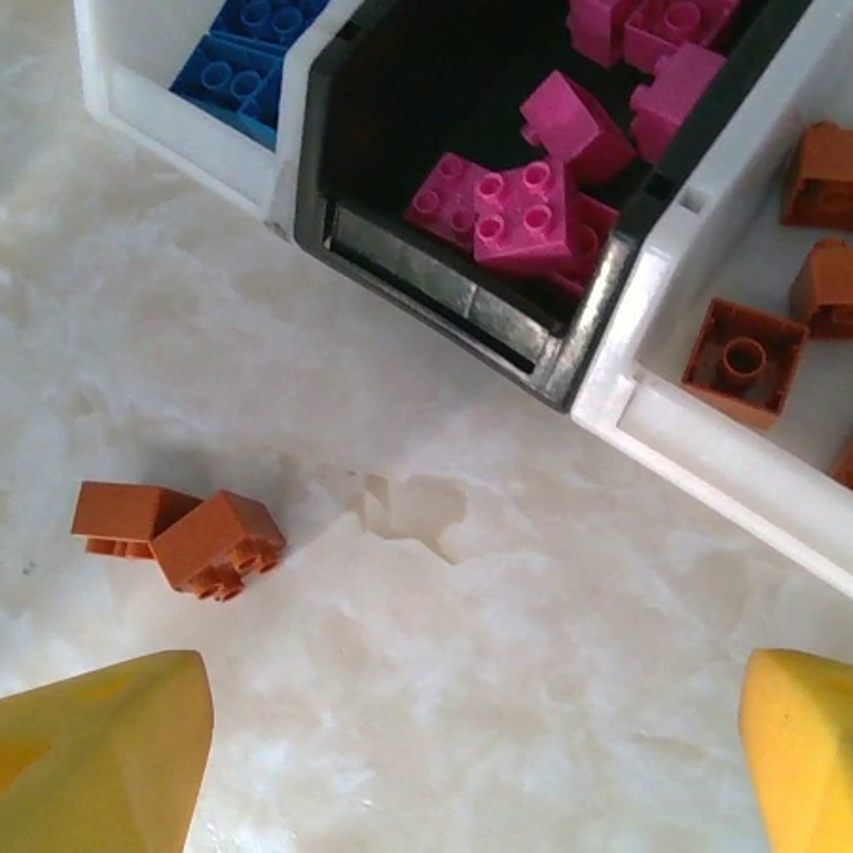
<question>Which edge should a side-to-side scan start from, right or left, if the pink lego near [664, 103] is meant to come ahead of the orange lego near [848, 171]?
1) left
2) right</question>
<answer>1)</answer>
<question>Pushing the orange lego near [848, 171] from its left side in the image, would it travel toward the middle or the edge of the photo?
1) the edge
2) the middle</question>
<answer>1)</answer>
